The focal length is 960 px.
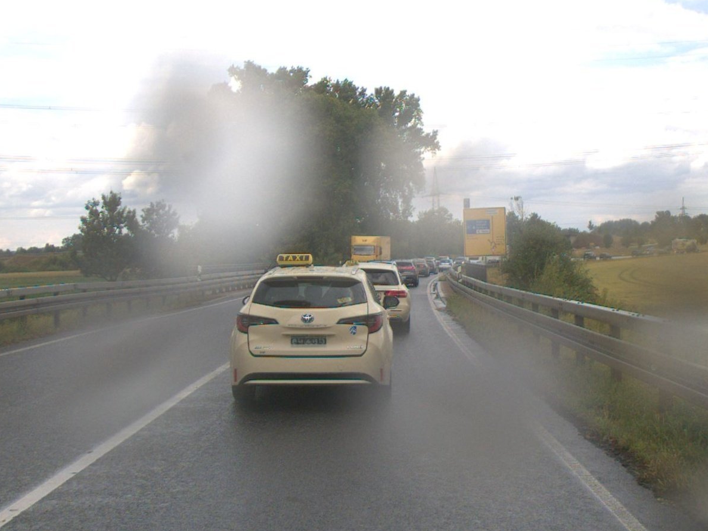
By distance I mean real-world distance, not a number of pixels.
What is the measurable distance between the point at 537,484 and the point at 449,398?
162 inches

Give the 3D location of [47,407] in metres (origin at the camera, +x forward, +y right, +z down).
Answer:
(10.25, -3.22, 1.43)

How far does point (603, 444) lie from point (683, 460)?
1.30 m

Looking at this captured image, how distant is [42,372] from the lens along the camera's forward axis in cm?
1328

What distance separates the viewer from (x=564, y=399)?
10.3m

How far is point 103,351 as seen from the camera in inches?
643

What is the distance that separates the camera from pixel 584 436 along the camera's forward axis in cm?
860

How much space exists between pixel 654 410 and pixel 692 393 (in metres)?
1.01

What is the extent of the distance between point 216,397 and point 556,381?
13.5ft

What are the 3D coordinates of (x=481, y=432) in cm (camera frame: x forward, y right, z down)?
(869, 116, 144)

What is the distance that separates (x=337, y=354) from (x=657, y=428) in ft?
10.4

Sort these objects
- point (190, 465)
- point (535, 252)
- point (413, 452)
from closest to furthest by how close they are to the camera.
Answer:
1. point (190, 465)
2. point (413, 452)
3. point (535, 252)

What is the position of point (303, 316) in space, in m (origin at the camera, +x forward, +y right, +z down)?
(9.68, -0.50, 0.48)

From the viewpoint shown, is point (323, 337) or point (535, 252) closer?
point (323, 337)

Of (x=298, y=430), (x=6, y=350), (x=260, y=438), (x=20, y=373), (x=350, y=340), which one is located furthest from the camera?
(x=6, y=350)

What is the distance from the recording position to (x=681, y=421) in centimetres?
789

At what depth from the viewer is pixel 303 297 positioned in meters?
11.4

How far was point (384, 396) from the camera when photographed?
32.1 ft

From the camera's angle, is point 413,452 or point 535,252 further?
point 535,252

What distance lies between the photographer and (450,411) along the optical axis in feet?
32.9

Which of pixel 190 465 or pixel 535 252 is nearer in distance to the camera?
pixel 190 465

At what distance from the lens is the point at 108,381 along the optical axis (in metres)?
12.5

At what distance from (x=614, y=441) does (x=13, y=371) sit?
8.73 meters
